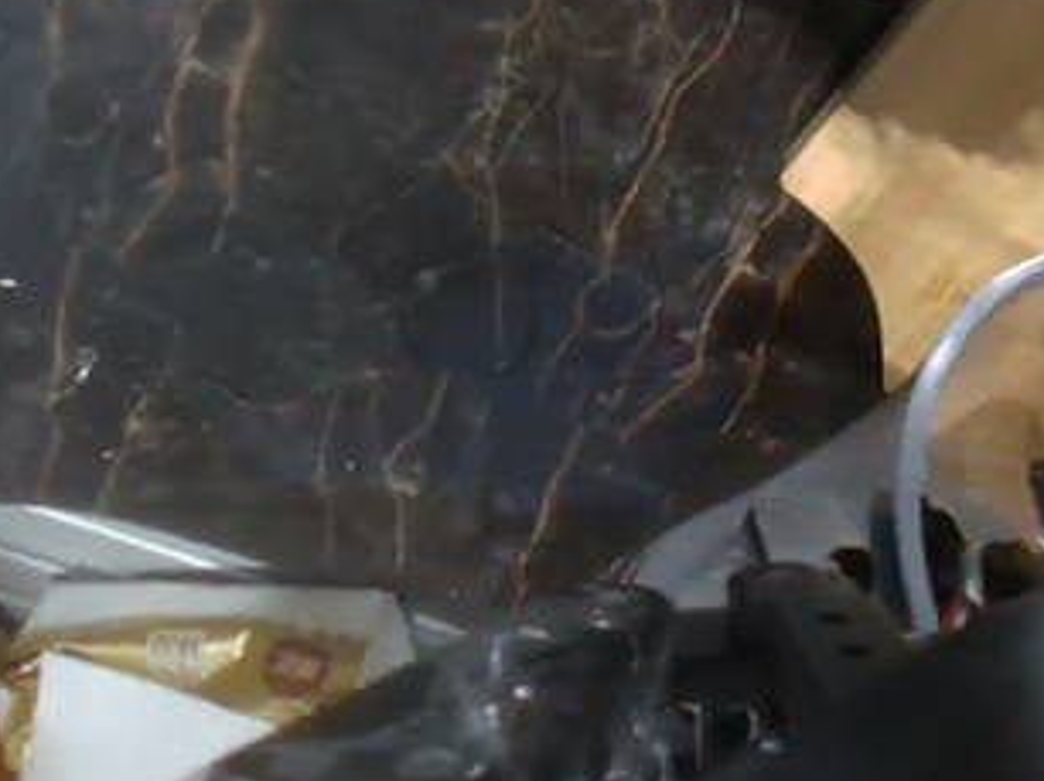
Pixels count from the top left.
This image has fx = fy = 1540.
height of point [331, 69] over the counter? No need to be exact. 0 centimeters
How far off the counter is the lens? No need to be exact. 31 centimeters
